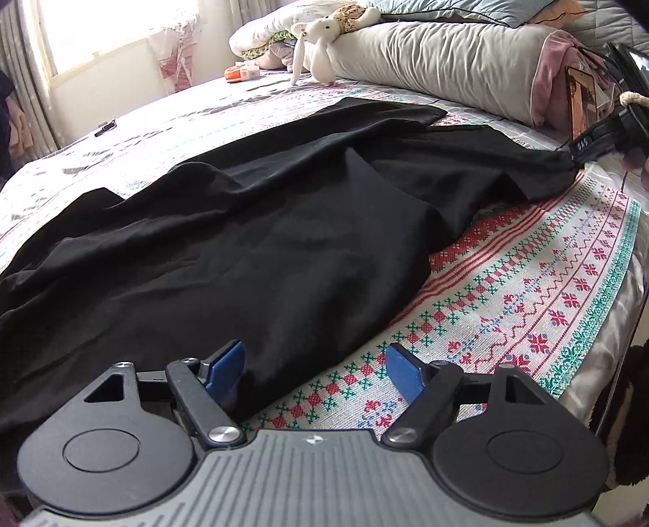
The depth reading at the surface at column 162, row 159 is 17.3 inches.
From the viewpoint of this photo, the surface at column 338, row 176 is 11.3 inches away.
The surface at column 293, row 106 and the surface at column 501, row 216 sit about 19.0 inches from each other.
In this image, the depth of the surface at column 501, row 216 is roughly 9.0 inches.
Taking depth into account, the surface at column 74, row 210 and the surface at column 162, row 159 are 7.8 inches apart.
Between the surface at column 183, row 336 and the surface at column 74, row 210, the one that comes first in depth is the surface at column 183, row 336.
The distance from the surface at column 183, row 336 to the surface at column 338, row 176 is 8.1 inches.
